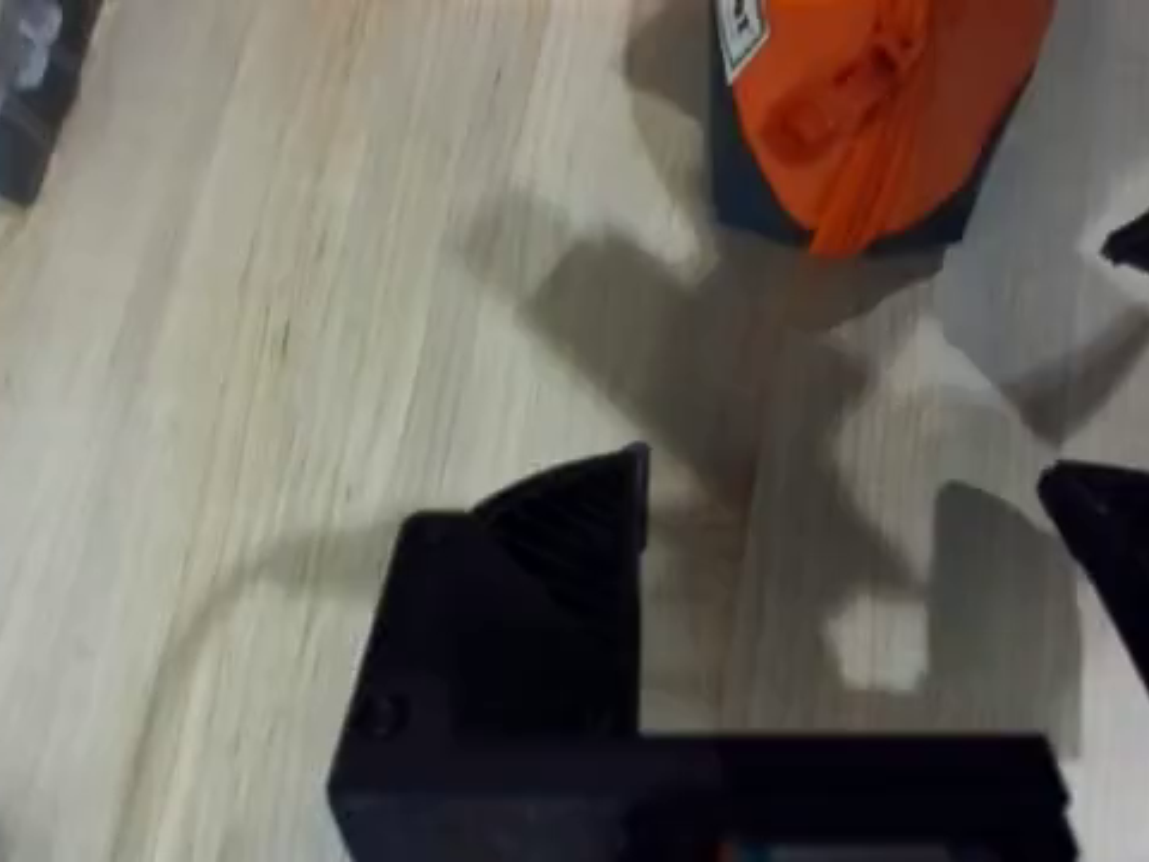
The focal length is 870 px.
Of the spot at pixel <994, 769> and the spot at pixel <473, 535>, the spot at pixel <473, 535> is lower.
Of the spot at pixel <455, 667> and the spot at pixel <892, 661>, the spot at pixel <455, 667> is higher.
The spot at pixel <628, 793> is 16 centimeters above the tabletop.
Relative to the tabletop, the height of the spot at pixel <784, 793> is 17 centimeters.
